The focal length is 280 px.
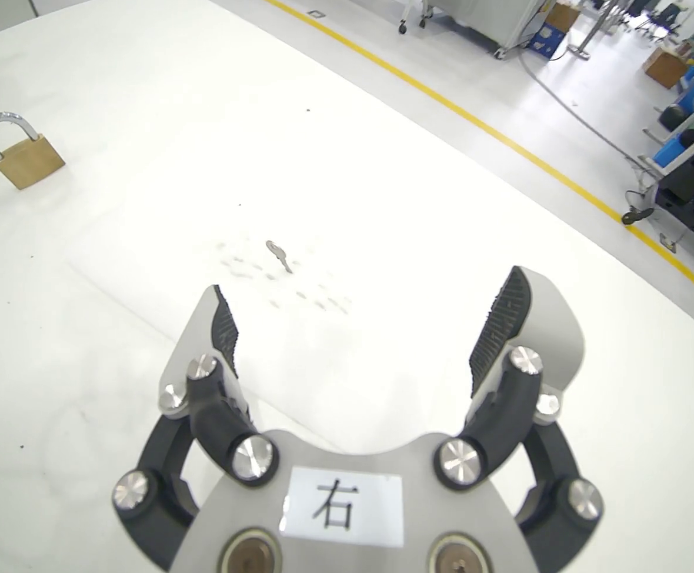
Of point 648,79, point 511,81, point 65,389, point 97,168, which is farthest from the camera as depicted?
point 648,79

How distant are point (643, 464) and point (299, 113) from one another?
19.05 inches

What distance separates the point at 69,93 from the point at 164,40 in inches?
5.79

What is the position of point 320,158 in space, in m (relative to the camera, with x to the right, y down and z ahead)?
(-0.026, -0.138, 0.295)

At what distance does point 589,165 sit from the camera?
5.864 ft

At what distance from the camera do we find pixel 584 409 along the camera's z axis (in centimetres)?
23.3

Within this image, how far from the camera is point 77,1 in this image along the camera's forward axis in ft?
5.129

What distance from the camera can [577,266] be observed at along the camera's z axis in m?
0.301

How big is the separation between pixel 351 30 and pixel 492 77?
1178 mm

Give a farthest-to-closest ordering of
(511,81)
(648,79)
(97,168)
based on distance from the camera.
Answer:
(648,79)
(511,81)
(97,168)

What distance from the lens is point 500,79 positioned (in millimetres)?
2104

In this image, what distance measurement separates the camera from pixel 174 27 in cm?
35.3

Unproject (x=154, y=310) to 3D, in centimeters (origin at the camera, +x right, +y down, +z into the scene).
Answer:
(-14.1, 1.8, 20.6)

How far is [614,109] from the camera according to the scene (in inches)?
92.45

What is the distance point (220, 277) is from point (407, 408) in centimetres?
17.4

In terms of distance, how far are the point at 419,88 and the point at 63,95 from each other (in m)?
2.071

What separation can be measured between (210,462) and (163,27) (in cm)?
53.7

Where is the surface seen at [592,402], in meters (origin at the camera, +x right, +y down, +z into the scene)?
(0.215, 0.102, 0.237)

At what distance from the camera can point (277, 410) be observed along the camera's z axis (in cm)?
19.5

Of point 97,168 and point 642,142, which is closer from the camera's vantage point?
point 97,168

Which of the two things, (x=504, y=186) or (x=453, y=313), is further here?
(x=504, y=186)

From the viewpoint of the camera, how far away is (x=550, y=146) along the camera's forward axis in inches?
70.48

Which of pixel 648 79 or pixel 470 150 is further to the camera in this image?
pixel 648 79
